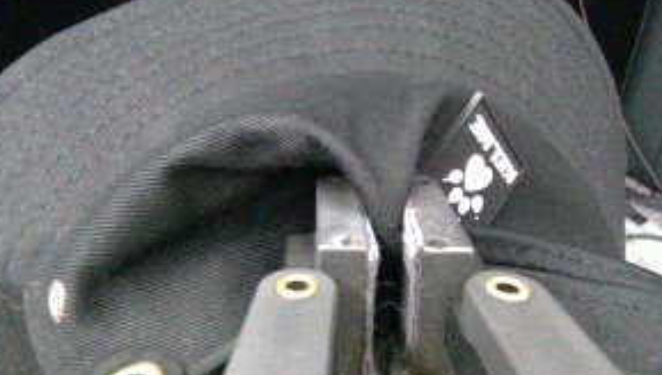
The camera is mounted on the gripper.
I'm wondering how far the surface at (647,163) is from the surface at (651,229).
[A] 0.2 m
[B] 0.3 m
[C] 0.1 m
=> A
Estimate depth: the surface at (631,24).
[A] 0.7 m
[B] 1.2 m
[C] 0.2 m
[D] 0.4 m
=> B
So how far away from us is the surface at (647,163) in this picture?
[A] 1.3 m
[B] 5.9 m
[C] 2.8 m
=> A
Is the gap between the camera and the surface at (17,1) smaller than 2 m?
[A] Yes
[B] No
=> A
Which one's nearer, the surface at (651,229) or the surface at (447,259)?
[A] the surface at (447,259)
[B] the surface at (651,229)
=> A
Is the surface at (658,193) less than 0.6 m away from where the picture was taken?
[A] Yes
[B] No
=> B
